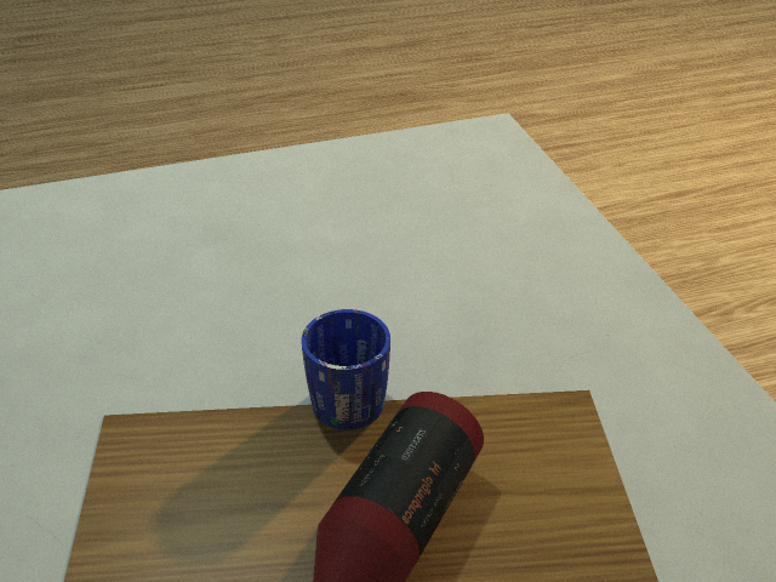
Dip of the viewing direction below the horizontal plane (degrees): 39 deg
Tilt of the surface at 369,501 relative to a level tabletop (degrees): 6 deg
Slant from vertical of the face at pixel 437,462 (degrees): 54 deg
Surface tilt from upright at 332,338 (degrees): 3 deg
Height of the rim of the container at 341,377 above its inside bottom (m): 0.056 meters
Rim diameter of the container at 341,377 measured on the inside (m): 0.054 meters
